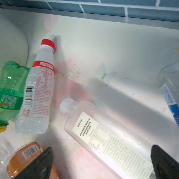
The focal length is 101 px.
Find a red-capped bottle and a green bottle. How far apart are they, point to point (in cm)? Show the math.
Red-capped bottle: pixel (42, 86), depth ≈ 20.8 cm
Green bottle: pixel (6, 96), depth ≈ 22.2 cm
Offset in the image plane ≈ 8.9 cm
Depth offset = 22.2 - 20.8 = 1.4 cm
Straight-line distance = √(offset in the image plane² + depth offset²) = √(8.9² + 1.4²) = 9.0 cm
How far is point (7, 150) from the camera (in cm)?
27.0
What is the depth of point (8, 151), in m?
0.268
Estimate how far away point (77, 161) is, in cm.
20.7
